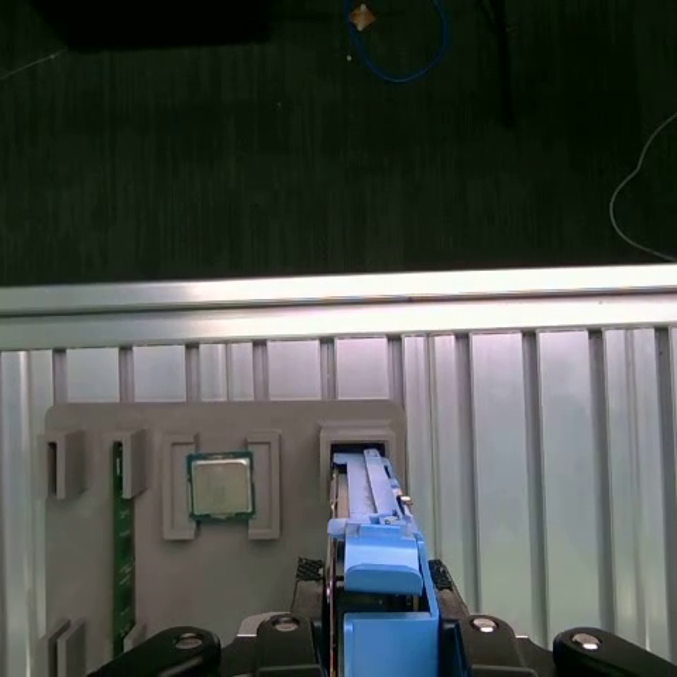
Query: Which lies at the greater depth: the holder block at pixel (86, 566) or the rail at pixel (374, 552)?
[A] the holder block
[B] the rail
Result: [A]
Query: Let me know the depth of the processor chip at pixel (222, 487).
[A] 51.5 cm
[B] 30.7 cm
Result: [B]
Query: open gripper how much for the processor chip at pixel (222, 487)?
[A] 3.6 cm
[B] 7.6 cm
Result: [A]
